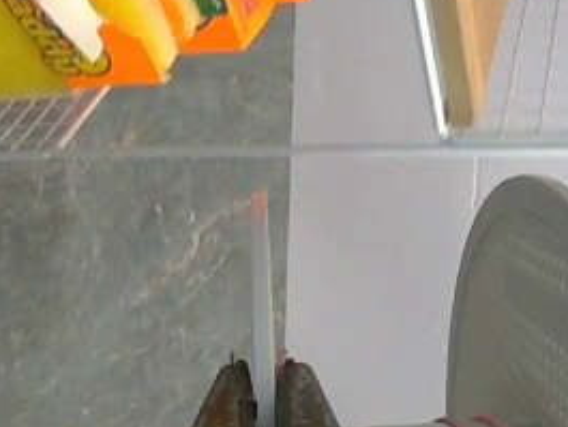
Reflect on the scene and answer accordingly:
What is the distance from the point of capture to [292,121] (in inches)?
32.50

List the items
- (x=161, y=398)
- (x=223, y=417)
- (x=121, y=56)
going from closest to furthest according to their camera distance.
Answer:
1. (x=223, y=417)
2. (x=121, y=56)
3. (x=161, y=398)

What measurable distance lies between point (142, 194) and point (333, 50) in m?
0.324

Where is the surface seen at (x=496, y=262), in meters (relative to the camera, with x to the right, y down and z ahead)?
(0.051, 0.012, 0.204)

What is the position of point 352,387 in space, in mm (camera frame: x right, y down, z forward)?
(66, 167, 797)

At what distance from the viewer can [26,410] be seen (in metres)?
0.458

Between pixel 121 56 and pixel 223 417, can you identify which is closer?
pixel 223 417

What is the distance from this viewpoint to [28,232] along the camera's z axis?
46.0cm

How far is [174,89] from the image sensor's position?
1.973ft

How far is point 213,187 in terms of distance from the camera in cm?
66.0

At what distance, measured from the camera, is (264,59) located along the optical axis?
0.742m

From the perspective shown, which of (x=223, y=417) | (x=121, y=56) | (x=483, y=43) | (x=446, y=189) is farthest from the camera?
(x=446, y=189)

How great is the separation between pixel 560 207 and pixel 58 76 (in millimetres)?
239

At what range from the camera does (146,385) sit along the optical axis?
1.874 feet

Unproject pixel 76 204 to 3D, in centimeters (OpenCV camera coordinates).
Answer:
(-12.3, -0.5, 49.9)

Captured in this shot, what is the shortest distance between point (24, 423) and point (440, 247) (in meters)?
0.442

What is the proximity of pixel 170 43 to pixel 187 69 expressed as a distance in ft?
0.907

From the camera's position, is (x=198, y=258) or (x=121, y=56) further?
(x=198, y=258)

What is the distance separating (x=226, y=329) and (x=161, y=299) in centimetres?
10.7

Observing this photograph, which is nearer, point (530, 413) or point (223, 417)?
point (223, 417)

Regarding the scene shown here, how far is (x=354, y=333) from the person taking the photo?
800mm

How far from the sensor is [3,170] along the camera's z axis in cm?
44.2

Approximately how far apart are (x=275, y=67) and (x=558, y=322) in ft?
2.025
